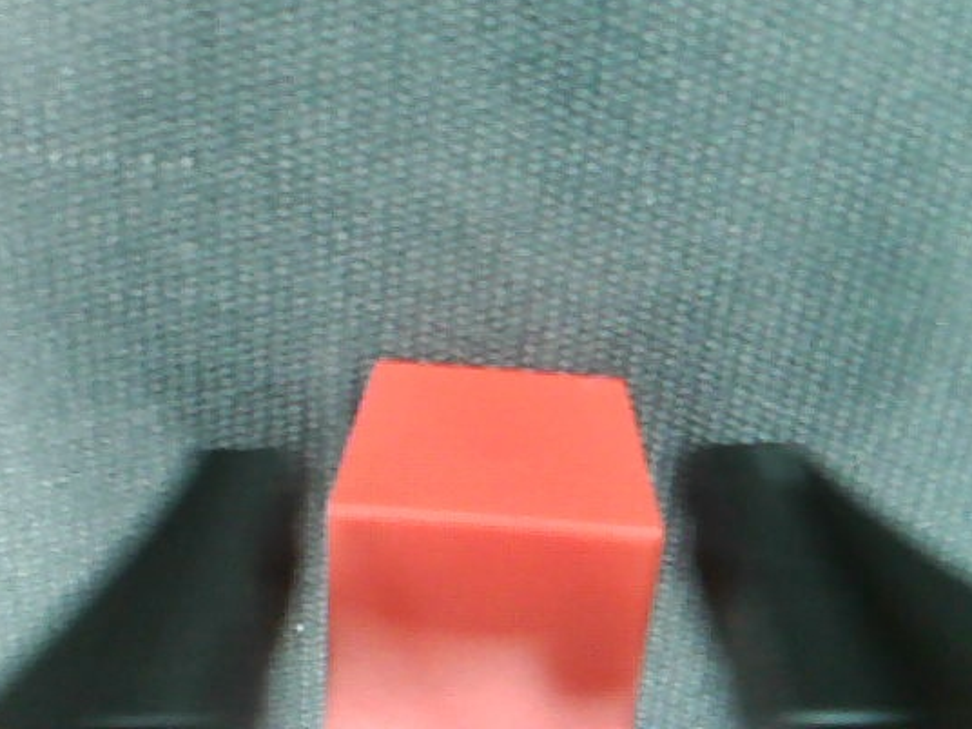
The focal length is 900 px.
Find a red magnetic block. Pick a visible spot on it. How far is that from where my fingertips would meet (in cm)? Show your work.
Where the fingertips would meet: pixel (485, 488), depth ~ 12.0 cm
Red magnetic block: pixel (495, 528), depth ~ 8.8 cm
Forward = object depth - fingertip depth = 8.8 - 12.0 = -3.2 cm
Right of the fingertips ~ 0.1 cm
Down from the fingertips ~ -0.4 cm
Total distance = sqrt(forward**2 + right**2 + down**2) = sqrt((-3.2)**2 + 0.1**2 + (-0.4)**2) = 3.2 cm
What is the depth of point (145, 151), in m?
0.106
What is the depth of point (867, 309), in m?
0.109
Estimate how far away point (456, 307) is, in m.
0.111
